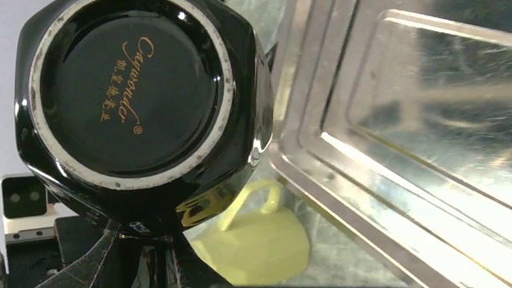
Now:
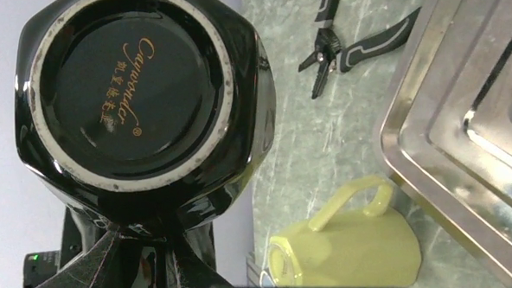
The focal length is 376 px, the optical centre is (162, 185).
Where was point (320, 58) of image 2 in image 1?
hidden
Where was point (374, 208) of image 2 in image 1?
[269, 207]
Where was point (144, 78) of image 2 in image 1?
moved
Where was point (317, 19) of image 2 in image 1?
hidden
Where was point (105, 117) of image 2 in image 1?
moved
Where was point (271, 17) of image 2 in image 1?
hidden
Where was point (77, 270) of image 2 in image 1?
on the gripper
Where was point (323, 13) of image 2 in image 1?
hidden
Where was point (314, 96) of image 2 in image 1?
hidden
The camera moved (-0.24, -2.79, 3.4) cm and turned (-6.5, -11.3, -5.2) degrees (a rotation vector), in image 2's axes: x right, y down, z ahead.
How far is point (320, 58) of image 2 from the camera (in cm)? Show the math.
In image 1: hidden, so can't triangulate
Estimated depth ~ 40.2 cm
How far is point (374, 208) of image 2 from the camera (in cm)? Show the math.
In image 1: (269, 207)
Lens distortion: small
With the camera's turn undone = (269, 207) rotated by (6.5, 11.3, 5.2) degrees = (354, 178)
Disparity in y = 178 - 208 = -30 px
Pixels from centre = 178 - 185 = -7 px
Depth = (focal length * move down - pixels from centre * move ahead) / disparity = (376 * (-2.79) - (-7) * 3.4) / (-30) = (-1049.04 - (-23.8)) / (-30) = -1025.24 / (-30) = 34.2 cm
